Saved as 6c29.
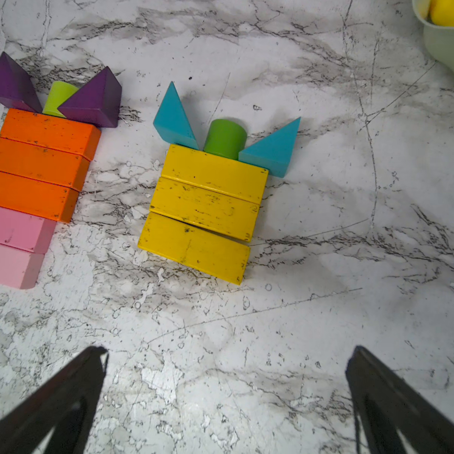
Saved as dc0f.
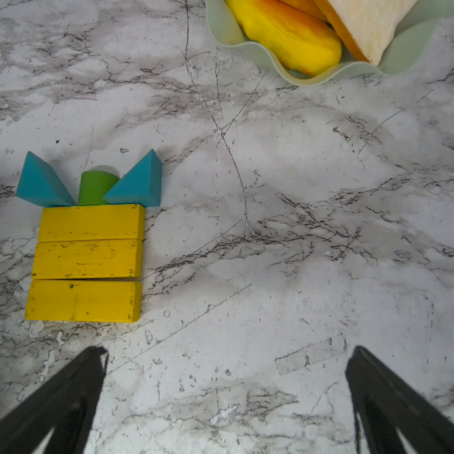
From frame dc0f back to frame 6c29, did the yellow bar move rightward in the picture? yes
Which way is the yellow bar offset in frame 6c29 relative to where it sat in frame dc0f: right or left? right
